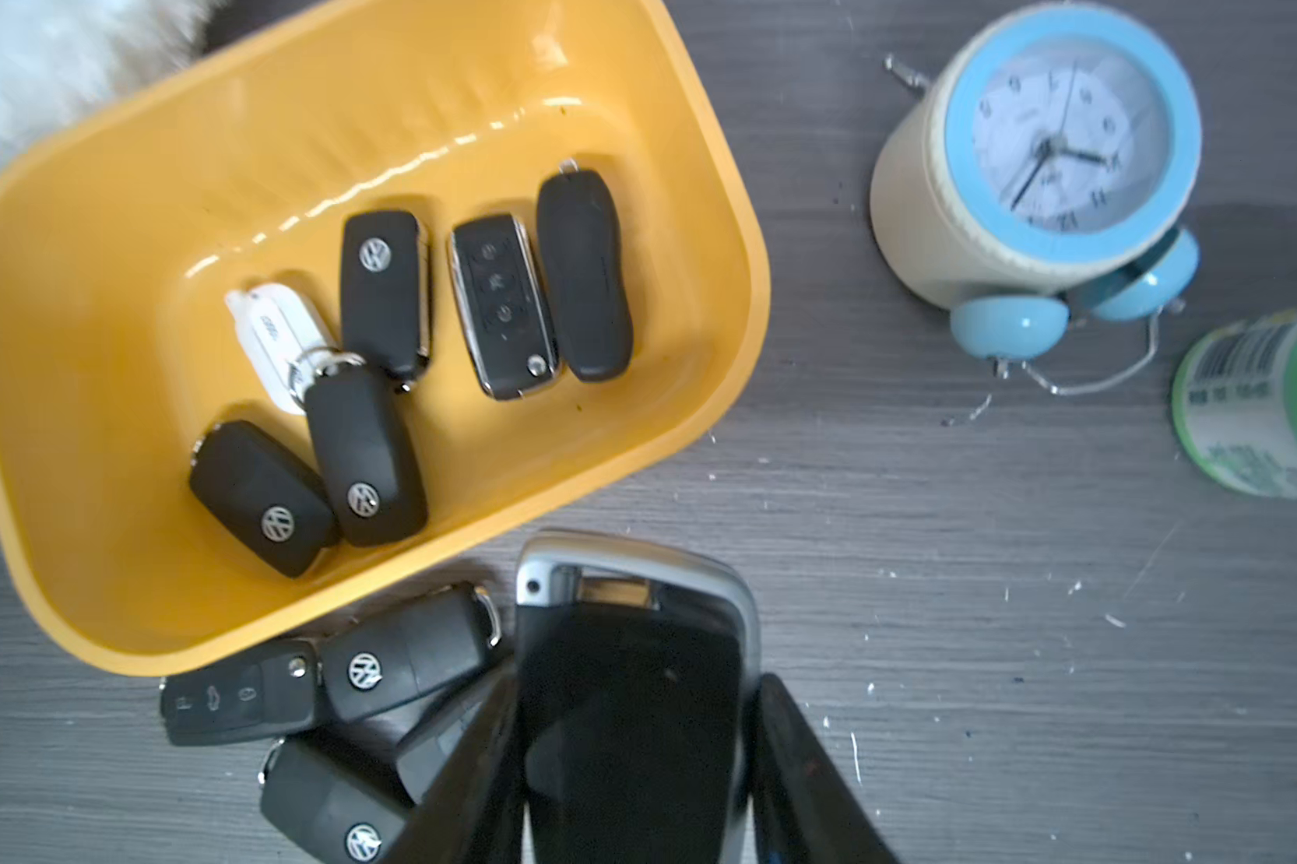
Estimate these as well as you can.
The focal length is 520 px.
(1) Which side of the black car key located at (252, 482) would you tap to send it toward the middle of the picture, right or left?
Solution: left
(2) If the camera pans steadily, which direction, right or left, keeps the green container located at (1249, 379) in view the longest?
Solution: right
